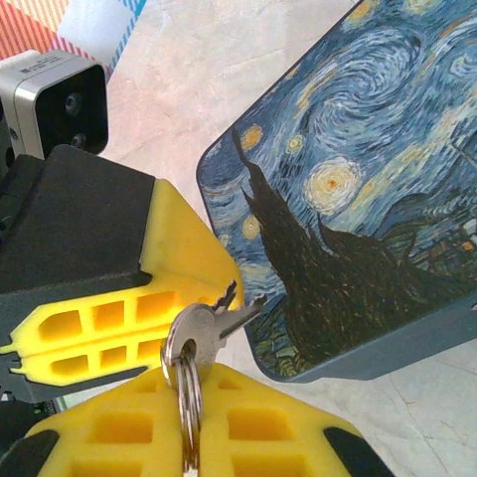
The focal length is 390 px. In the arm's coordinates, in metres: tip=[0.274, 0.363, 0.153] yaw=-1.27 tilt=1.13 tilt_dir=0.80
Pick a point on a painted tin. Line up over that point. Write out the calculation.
Painted tin: at (367, 219)
Spot straight below the gripper: (402, 406)
Error right in the image ≈ 0.029 m, after correcting for the viewing angle (in raw pixels, the point is left of the landing spot)
Error up in the image ≈ 0.058 m
Image right, in the arm's axes = (cos(yaw), sin(yaw)) = (cos(-1.27), sin(-1.27)) = (0.296, -0.955)
Image up, in the arm's axes = (-sin(yaw), cos(yaw)) = (0.955, 0.296)
Move = error right * image right + error up * image up = 0.029 * (0.296, -0.955) + 0.058 * (0.955, 0.296) = (0.064, -0.011) m
Goal = tip + move = (0.274, 0.363) + (0.064, -0.011) = (0.338, 0.352) m
Distance to move = sqrt(0.064^2 + (-0.011)^2) = 0.065 m
Already lined up (within 0.02 m)? 0.065 >= 0.02, so no
